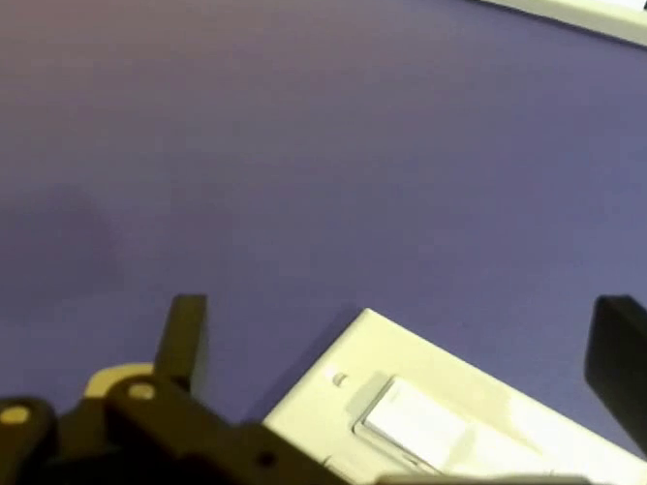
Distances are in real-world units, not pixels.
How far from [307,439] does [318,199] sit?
14.8cm

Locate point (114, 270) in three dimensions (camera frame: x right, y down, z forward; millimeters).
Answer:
(-97, 13, 323)

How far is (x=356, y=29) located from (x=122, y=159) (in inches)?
9.34

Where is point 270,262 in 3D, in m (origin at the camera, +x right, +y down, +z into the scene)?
(-0.025, 0.010, 0.335)

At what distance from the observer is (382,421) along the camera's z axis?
10.53 inches

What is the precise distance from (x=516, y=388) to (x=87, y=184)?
0.778 feet

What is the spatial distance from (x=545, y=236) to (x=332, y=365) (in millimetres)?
143

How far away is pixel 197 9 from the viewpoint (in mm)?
563

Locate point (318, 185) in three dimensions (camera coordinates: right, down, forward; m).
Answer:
(-0.003, -0.031, 0.385)

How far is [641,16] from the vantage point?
56.1cm

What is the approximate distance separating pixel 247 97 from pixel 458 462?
279 mm

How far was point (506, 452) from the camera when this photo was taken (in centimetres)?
26.3

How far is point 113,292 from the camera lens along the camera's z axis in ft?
1.023

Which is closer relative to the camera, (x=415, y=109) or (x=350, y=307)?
(x=350, y=307)

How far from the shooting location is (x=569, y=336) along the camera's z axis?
31.6 centimetres

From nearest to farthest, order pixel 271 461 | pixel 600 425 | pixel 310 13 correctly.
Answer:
pixel 271 461
pixel 600 425
pixel 310 13

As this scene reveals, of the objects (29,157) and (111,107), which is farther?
(111,107)

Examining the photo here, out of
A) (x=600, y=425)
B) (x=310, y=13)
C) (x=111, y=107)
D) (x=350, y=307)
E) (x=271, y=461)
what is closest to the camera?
(x=271, y=461)

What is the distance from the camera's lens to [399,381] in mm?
282

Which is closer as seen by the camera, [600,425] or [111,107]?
[600,425]

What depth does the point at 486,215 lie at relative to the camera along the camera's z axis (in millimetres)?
377

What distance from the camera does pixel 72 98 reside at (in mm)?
445

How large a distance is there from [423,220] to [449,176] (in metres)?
0.044
